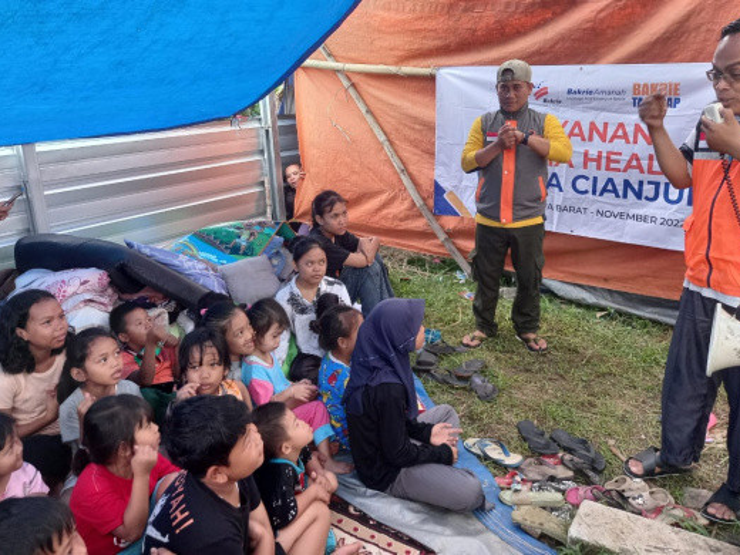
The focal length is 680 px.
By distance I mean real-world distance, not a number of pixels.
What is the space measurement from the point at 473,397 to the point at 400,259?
2.80 metres

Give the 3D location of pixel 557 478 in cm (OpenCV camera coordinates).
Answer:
(91, 98, 328)

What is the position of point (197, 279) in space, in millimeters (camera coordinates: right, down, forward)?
(-1137, 14, 4463)

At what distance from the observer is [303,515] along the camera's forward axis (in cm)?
263

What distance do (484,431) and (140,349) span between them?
198cm

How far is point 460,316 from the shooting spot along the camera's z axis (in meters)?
5.40

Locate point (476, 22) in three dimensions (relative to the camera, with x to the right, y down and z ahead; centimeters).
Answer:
(89, -214, 565)

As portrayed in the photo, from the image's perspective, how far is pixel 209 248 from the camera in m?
5.27

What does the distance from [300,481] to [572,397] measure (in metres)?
1.97

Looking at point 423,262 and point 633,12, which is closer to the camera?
point 633,12

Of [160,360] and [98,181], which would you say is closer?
[160,360]

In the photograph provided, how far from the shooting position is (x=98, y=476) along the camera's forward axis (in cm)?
245

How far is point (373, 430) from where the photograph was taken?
9.70ft

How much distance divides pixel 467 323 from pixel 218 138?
2.65 metres

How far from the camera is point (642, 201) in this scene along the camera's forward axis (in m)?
5.04

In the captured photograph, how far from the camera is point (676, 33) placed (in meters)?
4.71

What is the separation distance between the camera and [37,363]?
318cm

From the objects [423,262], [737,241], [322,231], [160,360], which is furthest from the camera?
[423,262]

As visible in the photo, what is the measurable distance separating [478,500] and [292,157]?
5.35 meters

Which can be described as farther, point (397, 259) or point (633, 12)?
point (397, 259)

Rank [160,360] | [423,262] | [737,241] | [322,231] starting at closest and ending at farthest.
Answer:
[737,241] < [160,360] < [322,231] < [423,262]

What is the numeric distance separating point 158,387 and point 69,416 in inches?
25.3

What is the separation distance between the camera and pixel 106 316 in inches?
157
